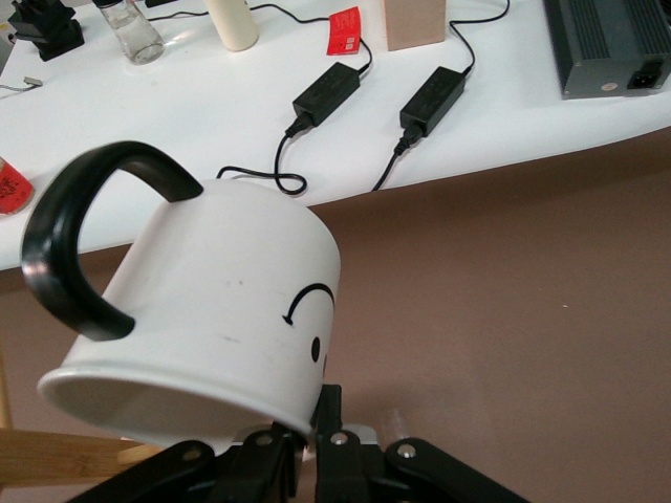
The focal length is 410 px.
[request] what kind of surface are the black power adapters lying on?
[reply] they're lying on a white tabletop.
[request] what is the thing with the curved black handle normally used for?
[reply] it's normally used for drinking hot drinks like coffee or tea.
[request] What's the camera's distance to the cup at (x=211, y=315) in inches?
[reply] 4.5 inches
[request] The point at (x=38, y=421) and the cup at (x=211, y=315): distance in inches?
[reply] 19.1 inches
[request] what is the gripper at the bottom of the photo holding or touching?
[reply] a white mug
